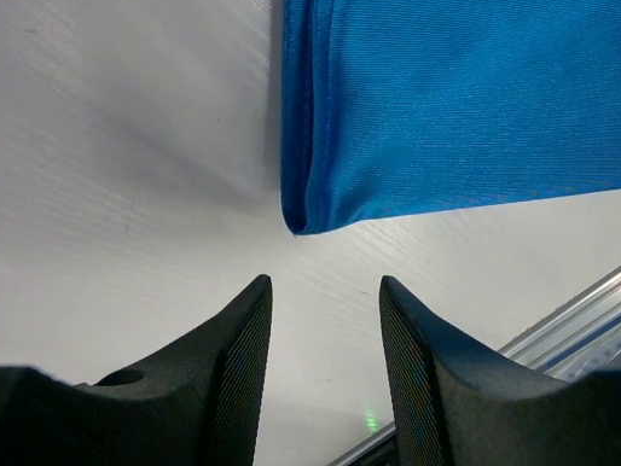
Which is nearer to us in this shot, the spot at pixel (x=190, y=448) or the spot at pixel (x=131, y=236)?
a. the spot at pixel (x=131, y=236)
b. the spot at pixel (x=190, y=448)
b

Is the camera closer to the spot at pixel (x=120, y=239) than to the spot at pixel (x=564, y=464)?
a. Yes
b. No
b

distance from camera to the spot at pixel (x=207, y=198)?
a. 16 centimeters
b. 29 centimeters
a

